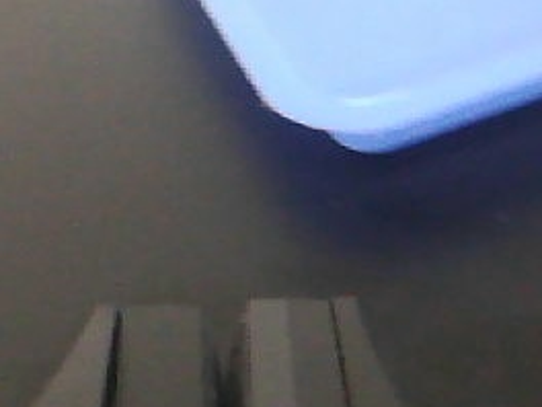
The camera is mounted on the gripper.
Q: For this image, is the surface at column 485, row 112 less than 200 mm away from the camera? True or false?
A: False
Q: How far does the camera sit from the surface at column 255, row 64? No need to be exact.
A: 324 mm
Q: The surface at column 261, row 29 is how far from the camera? No need to be exact.
A: 337 mm
